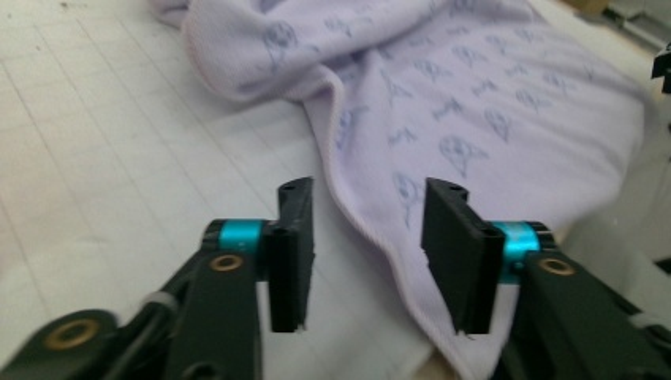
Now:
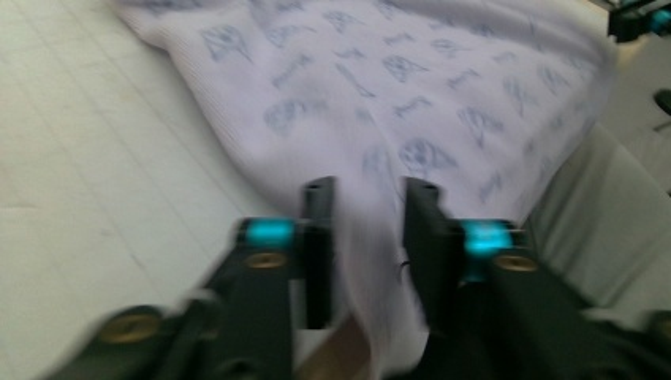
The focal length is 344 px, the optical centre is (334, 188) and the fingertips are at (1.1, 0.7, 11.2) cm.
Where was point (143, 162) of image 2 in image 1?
[208, 197]
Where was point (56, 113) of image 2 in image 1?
[123, 142]
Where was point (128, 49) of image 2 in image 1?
[188, 77]
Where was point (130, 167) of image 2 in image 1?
[196, 202]
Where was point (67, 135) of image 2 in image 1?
[134, 166]
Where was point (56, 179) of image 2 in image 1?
[126, 213]
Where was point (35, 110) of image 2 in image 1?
[104, 138]
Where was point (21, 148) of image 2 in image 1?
[92, 178]
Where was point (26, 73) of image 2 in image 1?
[94, 99]
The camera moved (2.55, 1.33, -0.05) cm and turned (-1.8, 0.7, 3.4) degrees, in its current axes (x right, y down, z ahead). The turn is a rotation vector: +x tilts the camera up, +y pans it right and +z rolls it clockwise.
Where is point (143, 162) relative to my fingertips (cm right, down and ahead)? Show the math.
Match in image 1: (208, 197)
Lens distortion: small
Without the rotation = (208, 197) rotated by (1.8, -0.7, -3.4) degrees = (204, 194)
Parallax in x = 204 - 143 = 61 px
Pixels from centre = 204 - 334 = -130 px
Depth = (focal length * move right - pixels from centre * move ahead) / parallax = (344 * 2.55 - (-130) * (-0.05)) / 61 = (877.2 - 6.5) / 61 = 870.7 / 61 = 14.3 cm
Right of the camera = (x - centre x) * depth / focal length = (143 - 334) * 14.3 / 344 = -7.9 cm
Down from the camera = (y - centre y) * depth / focal length = (162 - 188) * 14.3 / 344 = -1.1 cm
Offset = (right, down, depth) - fingertips = (-7.9, -1.1, 14.3) - (1.1, 0.7, 11.2) = (-9.0, -1.8, 3.1) cm
Would the fingertips close on that exact spot? no
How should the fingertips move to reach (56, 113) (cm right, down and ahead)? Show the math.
Match in image 1: (123, 142)
Lens distortion: small
Without the rotation = (123, 142) rotated by (1.8, -0.7, -3.4) degrees = (114, 143)
Parallax in x = 114 - 56 = 58 px
Pixels from centre = 114 - 334 = -220 px
Depth = (focal length * move right - pixels from centre * move ahead) / parallax = (344 * 2.55 - (-220) * (-0.05)) / 58 = (877.2 - 11) / 58 = 866.2 / 58 = 14.9 cm
Right of the camera ≈ -12.2 cm
Down from the camera ≈ -3.3 cm
Offset = (right, down, depth) - fingertips = (-12.2, -3.3, 14.9) - (1.1, 0.7, 11.2) = (-13.3, -4.0, 3.7) cm
Would the fingertips close on that exact spot? no
